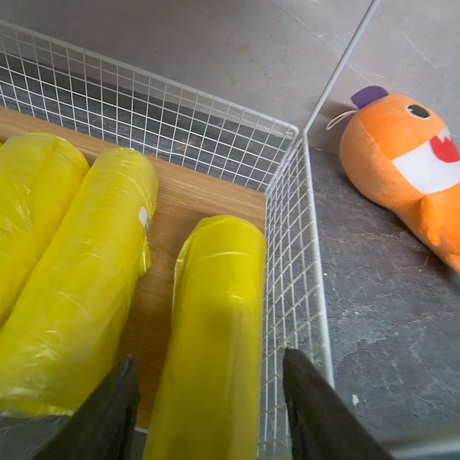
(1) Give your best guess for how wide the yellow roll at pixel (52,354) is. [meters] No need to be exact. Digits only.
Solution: 0.05
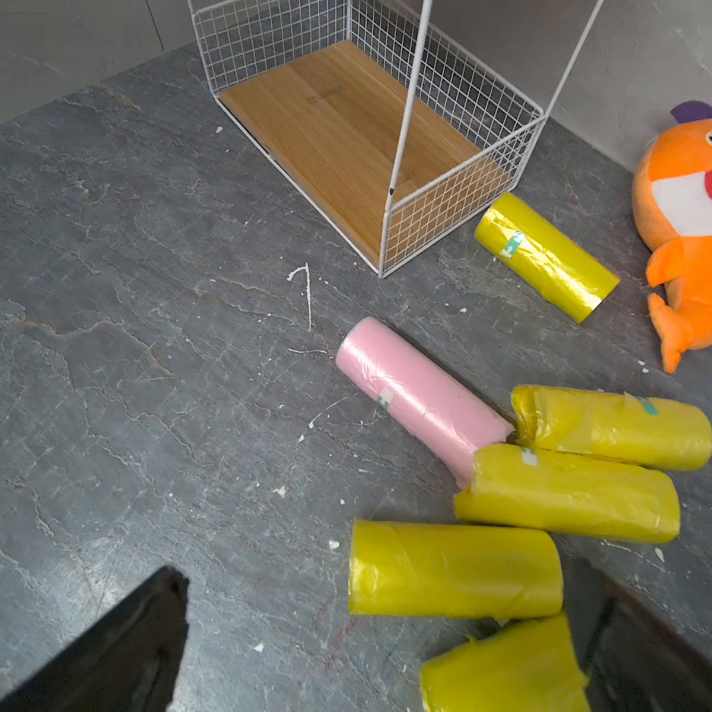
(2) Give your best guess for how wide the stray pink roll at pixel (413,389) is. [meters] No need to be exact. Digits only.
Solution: 0.05
